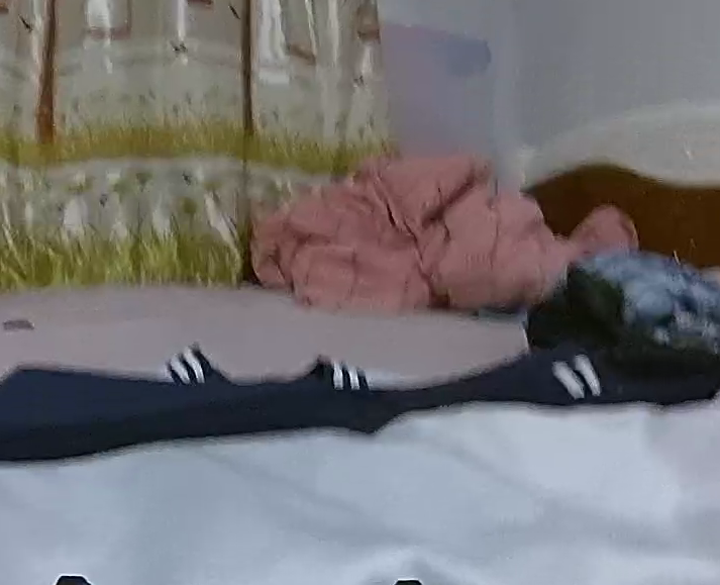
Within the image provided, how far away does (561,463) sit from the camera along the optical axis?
296mm

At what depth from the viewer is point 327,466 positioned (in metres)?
0.26

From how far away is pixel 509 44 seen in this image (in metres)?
1.94

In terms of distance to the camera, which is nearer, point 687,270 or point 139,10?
point 687,270

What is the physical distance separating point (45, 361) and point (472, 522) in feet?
1.86

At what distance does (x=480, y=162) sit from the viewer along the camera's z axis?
144.7 cm

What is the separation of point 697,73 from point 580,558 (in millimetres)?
1525

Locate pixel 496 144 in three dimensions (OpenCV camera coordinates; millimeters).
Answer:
(443, -479, 1928)

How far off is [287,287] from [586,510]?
1.26 m

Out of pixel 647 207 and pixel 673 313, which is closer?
pixel 673 313

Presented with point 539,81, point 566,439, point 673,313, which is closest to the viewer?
point 566,439

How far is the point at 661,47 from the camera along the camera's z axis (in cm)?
142.7

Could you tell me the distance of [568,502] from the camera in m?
0.26

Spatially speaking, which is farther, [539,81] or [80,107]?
[539,81]

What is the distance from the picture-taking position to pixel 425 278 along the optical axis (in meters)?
1.31

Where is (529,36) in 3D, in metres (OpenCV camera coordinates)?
(0.583, -0.857, 1.891)

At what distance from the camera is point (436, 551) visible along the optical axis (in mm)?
201

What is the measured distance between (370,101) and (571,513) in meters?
1.60

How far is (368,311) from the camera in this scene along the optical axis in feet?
4.13

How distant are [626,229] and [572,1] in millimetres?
809

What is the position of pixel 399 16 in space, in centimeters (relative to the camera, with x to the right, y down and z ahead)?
(15.2, -84.6, 177.3)

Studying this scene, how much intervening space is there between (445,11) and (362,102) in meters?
0.48

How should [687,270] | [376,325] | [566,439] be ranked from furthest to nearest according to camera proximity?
[376,325] > [687,270] > [566,439]
